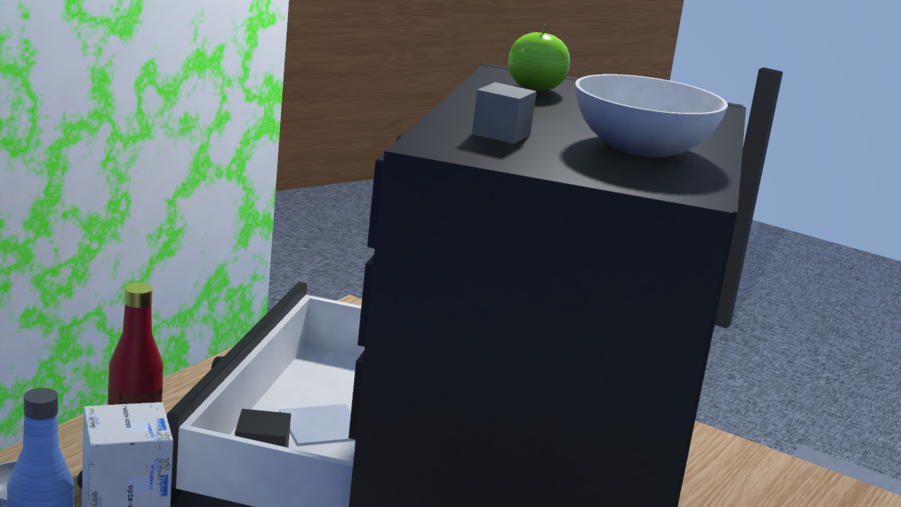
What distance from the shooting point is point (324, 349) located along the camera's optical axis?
5.304 ft

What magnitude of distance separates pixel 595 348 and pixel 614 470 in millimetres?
117

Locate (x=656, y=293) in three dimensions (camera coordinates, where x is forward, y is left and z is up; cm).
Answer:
(108.7, -17.3, -3.4)

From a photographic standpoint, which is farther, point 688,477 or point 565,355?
point 688,477

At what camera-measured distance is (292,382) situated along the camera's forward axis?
1525mm

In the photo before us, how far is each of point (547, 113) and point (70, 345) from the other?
0.863 meters

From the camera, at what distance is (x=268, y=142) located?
6.801 ft

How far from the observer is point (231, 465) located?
4.141 ft

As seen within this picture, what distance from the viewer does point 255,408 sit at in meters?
1.453

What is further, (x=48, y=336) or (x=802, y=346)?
(x=802, y=346)

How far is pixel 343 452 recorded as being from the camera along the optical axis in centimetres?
138.4

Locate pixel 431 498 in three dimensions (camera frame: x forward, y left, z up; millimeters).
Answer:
(1200, 17, -227)

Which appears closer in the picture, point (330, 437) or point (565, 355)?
point (565, 355)

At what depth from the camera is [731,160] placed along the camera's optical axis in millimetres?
1203

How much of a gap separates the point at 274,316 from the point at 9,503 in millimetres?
398

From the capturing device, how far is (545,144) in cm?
118.2

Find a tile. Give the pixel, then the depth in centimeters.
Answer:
(319, 424), 143.1 centimeters

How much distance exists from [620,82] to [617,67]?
204.39 inches
